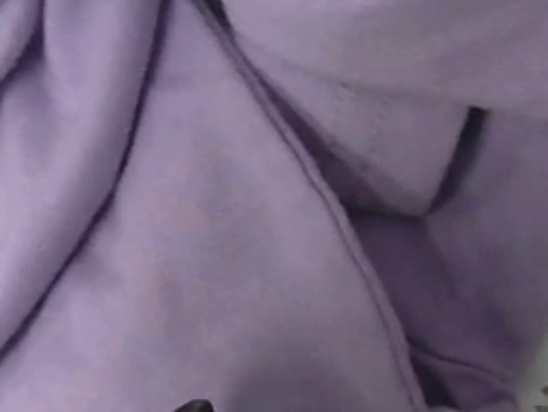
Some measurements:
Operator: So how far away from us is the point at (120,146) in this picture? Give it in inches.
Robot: 6.0 in.
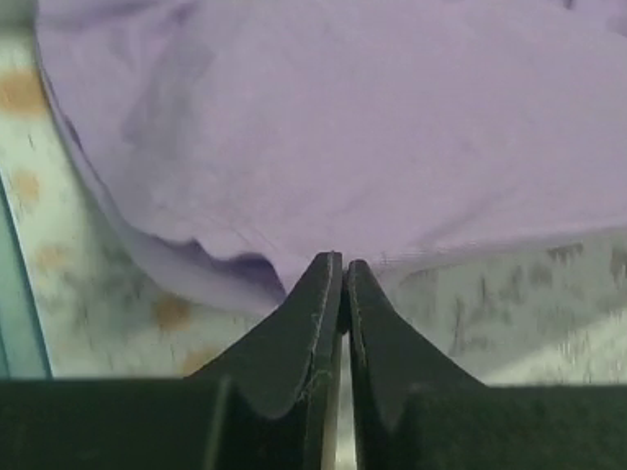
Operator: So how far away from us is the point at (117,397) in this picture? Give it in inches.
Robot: 1.4 in.
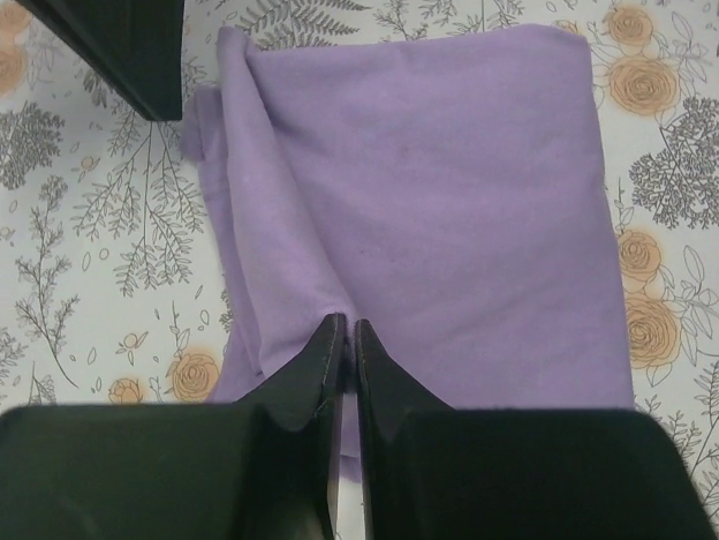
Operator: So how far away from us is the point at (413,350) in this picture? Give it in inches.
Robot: 8.8 in.
